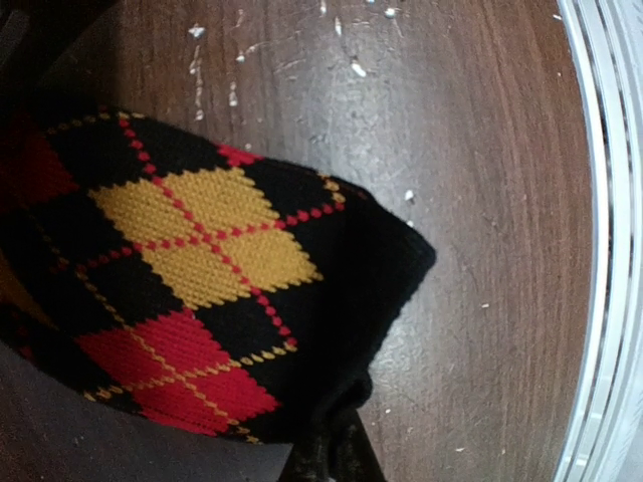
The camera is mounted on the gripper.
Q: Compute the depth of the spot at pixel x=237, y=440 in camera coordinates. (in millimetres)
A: 88
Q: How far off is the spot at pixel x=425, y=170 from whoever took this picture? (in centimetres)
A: 9.6
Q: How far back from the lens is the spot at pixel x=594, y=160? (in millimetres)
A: 121
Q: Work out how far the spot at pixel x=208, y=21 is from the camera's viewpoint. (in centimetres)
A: 7.3
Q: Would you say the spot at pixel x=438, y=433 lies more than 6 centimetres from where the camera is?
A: yes
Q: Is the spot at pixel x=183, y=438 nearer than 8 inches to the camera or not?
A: yes
